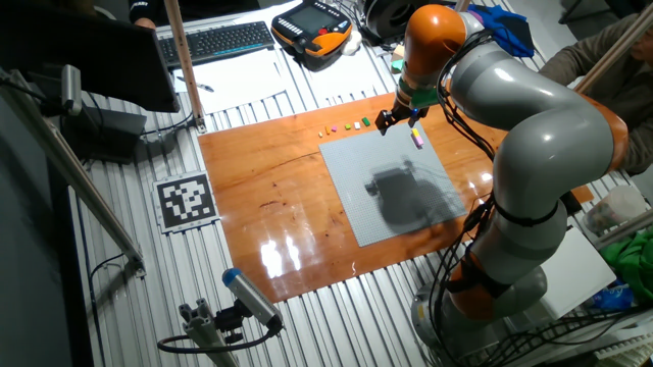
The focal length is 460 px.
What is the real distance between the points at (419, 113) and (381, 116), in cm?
13.0
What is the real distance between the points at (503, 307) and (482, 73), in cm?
46.7
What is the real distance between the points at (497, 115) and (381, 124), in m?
0.452
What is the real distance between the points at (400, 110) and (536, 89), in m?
0.445
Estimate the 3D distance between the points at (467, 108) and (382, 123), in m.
0.404
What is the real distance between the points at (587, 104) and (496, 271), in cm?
34.5
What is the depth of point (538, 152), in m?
0.696
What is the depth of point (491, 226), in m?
0.893
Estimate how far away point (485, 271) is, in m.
0.912
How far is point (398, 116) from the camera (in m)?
1.252
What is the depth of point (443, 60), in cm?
99.1
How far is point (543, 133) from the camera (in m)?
0.706
